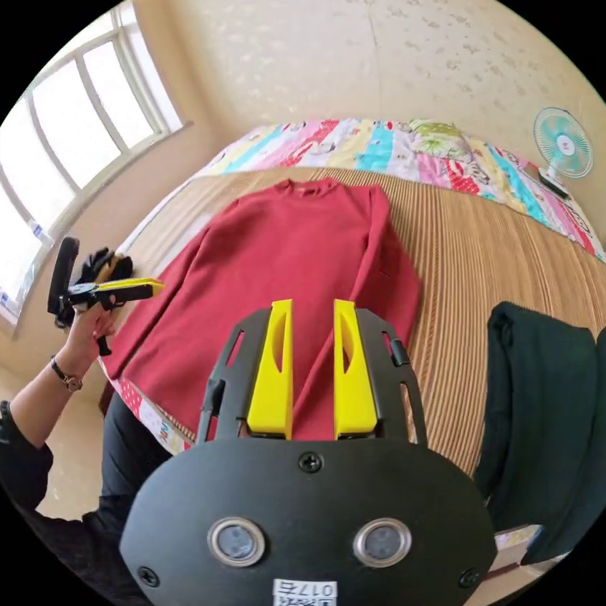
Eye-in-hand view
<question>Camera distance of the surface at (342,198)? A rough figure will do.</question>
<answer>Around 600 millimetres.</answer>
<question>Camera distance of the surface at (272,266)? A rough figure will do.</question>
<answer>Around 522 millimetres.</answer>
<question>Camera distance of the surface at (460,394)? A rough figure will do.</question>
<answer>Around 288 millimetres.</answer>
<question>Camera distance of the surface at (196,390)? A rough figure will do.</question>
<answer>Around 401 millimetres.</answer>
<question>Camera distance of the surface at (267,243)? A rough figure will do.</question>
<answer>Around 569 millimetres.</answer>
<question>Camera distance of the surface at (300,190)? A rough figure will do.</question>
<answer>Around 679 millimetres.</answer>
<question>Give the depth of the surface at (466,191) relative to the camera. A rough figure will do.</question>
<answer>About 561 millimetres.</answer>
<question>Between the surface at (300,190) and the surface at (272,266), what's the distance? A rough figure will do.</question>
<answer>It comes to 363 millimetres.</answer>
